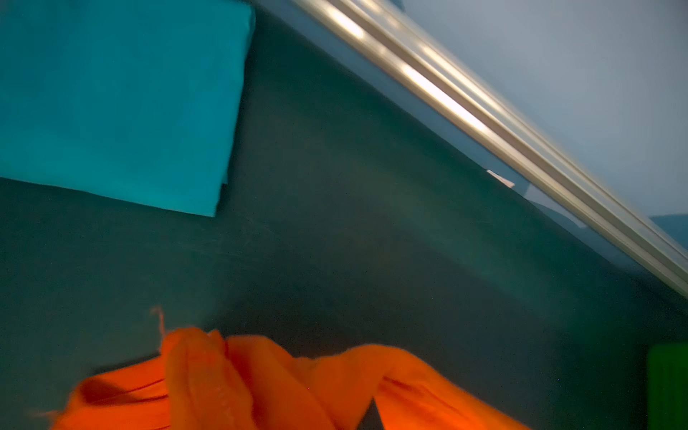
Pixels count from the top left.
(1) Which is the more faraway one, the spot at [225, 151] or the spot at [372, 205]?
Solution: the spot at [372, 205]
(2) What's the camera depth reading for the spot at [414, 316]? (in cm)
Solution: 27.2 cm
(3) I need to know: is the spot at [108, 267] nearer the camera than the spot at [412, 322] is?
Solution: yes
